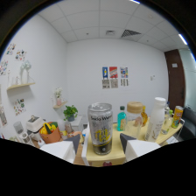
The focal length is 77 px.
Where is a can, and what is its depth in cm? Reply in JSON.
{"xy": [100, 128], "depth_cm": 14.6}
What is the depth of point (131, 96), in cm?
199.8
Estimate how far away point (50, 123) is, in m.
0.65
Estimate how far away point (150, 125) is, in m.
0.18
